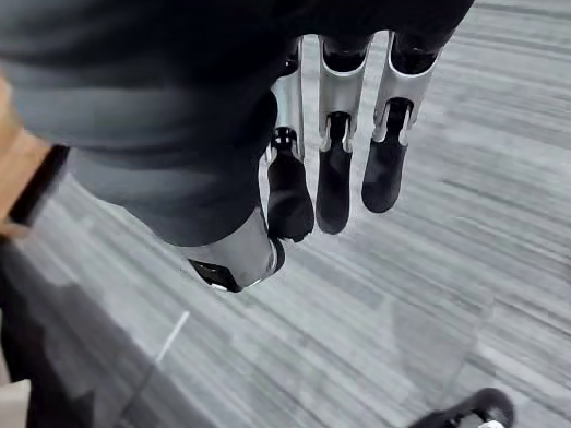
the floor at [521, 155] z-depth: 568 millimetres.
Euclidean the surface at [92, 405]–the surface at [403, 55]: 916 millimetres.
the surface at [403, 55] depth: 110 millimetres.
